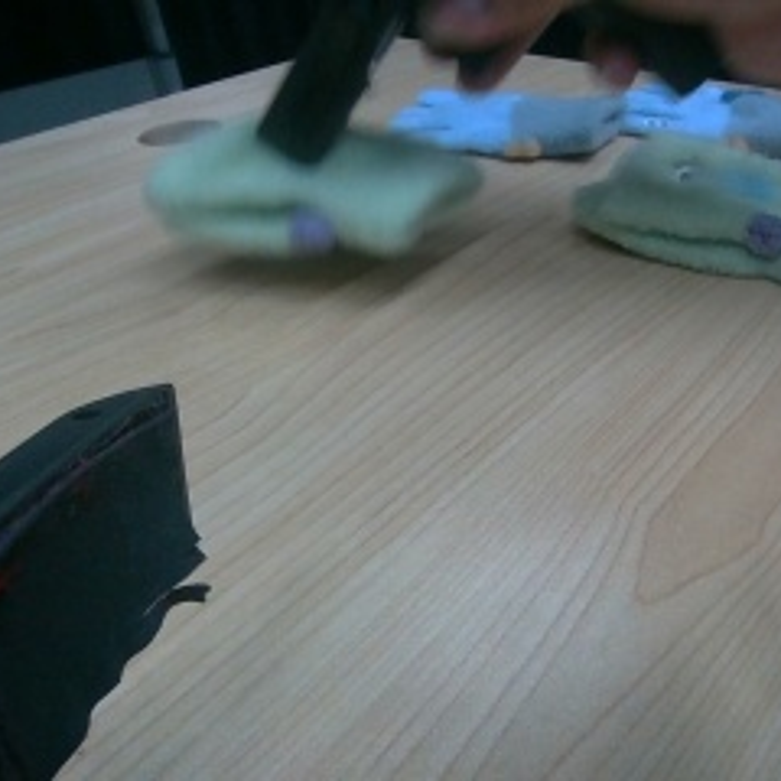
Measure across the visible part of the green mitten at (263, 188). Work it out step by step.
Physical span ~ 11.1 cm
Endpoints: (151, 179), (456, 205)
Apparent span = sqrt((456 - 151)**2 + (205 - 179)**2) = 306 px
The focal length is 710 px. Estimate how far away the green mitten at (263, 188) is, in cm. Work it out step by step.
Distance from the camera = focal length * physical span / apparent span = 710 * 11.1 / 306 = 25.8 cm
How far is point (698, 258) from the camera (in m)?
0.258
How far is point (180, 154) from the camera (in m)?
0.260
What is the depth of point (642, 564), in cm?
15.7
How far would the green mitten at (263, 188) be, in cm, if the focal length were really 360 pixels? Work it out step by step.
Distance from the camera = focal length * physical span / apparent span = 360 * 11.1 / 306 = 13.1 cm
